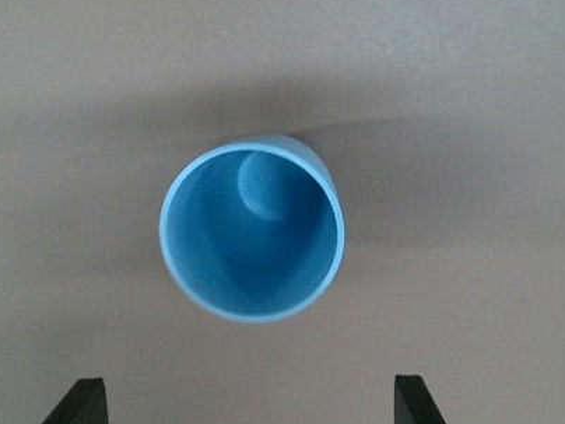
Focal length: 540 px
Looking down the gripper's axis, the fingertips are behind the cup by 16.9 cm.
For pointing at the cup, the required shift in the wrist image is up.
